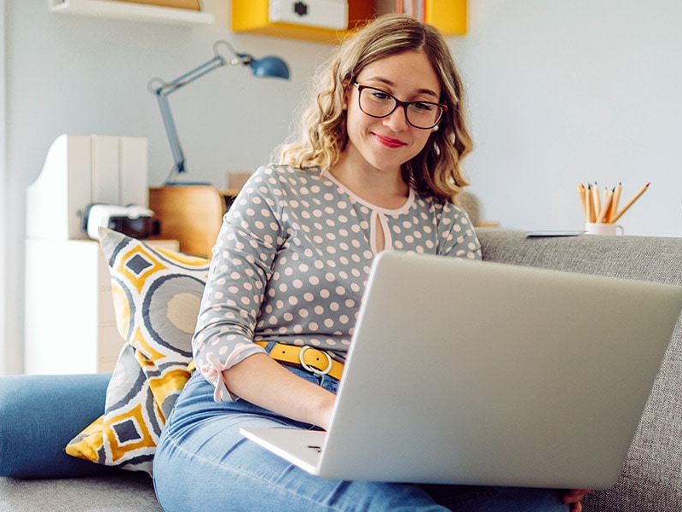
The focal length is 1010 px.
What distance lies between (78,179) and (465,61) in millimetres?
1601

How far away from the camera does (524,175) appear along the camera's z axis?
3.60 m

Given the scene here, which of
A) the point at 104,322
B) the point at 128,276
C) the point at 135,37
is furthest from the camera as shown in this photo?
the point at 135,37

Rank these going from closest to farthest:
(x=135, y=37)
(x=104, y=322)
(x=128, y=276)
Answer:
(x=128, y=276), (x=104, y=322), (x=135, y=37)

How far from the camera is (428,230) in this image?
1538 mm

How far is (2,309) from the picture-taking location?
10.3 feet

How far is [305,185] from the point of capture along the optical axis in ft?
4.81

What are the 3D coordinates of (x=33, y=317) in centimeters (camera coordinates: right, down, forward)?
(-96, 19, 312)

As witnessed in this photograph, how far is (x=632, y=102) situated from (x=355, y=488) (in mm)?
2562

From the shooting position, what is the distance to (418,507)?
3.14 ft

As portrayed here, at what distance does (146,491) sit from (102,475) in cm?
10

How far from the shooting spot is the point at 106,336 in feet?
9.07

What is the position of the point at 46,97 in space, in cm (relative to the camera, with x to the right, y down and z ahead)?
(-93, -50, 316)

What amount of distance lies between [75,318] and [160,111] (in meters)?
0.87

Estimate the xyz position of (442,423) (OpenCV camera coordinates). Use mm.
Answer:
(91, 151, 908)

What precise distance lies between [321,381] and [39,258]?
6.45 feet

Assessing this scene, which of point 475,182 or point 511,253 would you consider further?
point 475,182

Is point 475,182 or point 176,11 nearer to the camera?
point 176,11

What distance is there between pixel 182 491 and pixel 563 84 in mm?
2598

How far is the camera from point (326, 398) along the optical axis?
3.81 feet

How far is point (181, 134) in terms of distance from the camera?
11.4ft

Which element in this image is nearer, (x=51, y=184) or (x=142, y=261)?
(x=142, y=261)

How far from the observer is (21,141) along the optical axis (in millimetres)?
3125
